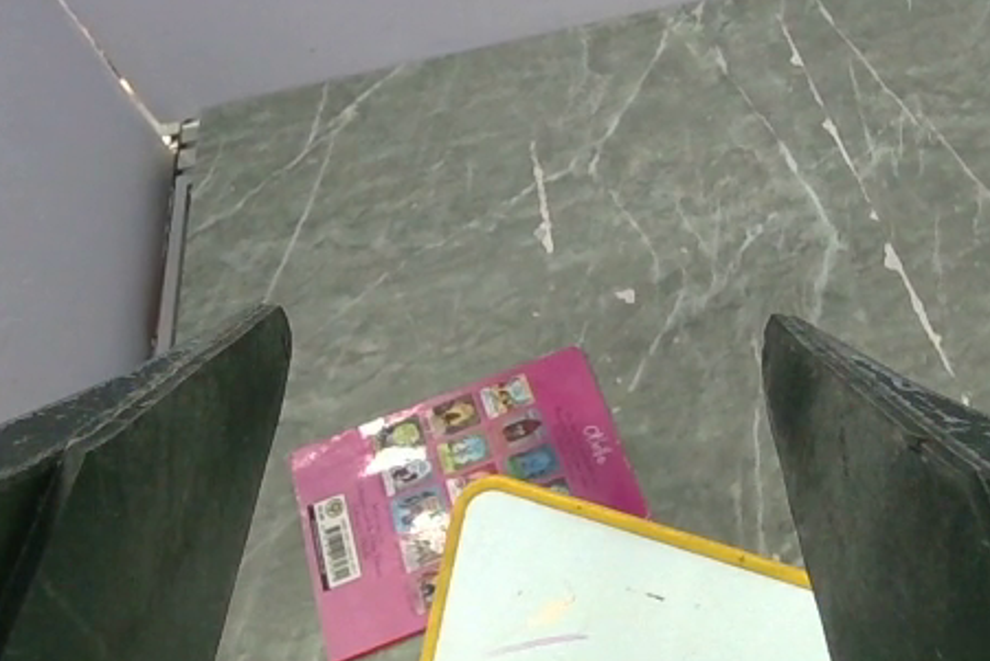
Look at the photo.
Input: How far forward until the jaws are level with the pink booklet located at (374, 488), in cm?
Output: 13
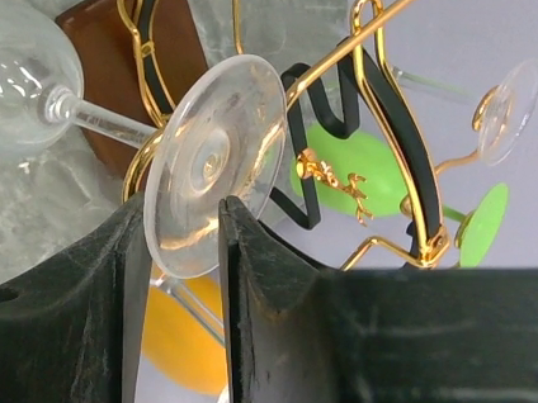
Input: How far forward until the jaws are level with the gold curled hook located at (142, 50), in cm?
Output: 23
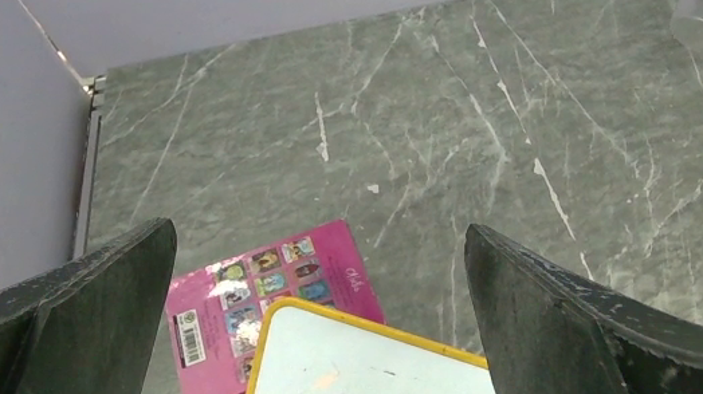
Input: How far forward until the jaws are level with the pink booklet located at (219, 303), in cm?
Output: 15
